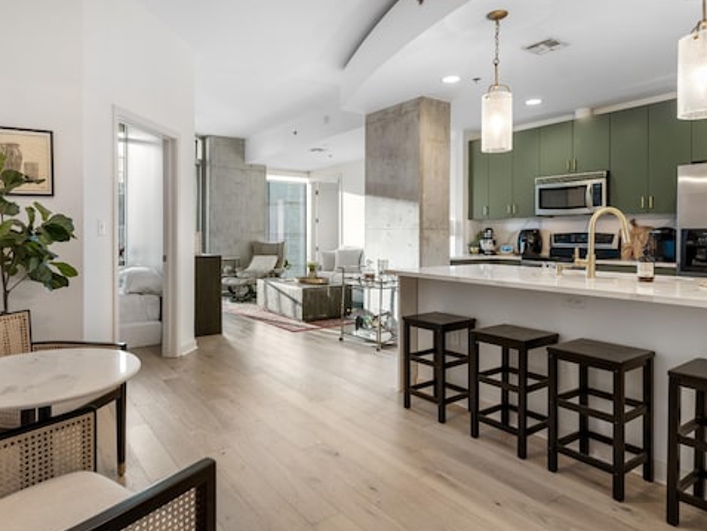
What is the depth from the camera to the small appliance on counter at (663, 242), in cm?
487.5
